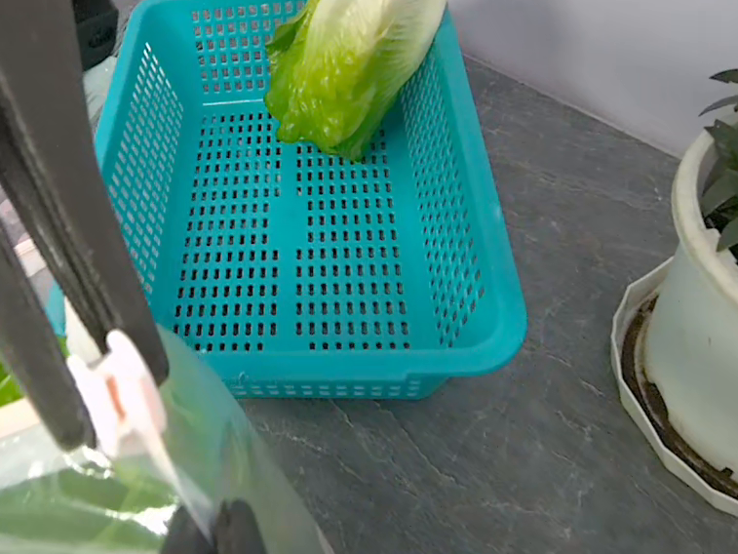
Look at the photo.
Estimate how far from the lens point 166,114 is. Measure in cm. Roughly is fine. The estimated depth of point 166,114 from the camera is 55 cm.
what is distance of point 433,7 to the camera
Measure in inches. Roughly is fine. The distance from the camera to point 433,7 is 19 in.
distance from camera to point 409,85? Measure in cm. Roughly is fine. The depth of point 409,85 is 57 cm.
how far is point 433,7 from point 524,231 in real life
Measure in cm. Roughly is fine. distance from point 524,231 to point 433,7 is roughly 17 cm
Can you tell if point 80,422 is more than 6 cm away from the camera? Yep
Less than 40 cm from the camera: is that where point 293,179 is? Nope
